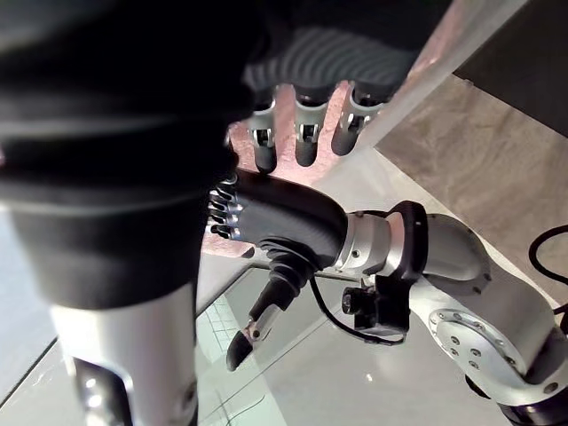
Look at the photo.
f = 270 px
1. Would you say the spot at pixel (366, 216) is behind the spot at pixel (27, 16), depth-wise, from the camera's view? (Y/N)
Y
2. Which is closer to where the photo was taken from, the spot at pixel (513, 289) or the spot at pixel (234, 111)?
the spot at pixel (234, 111)
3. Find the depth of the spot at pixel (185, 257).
about 7.1 centimetres
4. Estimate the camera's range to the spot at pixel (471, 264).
about 23.9 centimetres
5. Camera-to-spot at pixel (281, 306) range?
about 22.4 centimetres
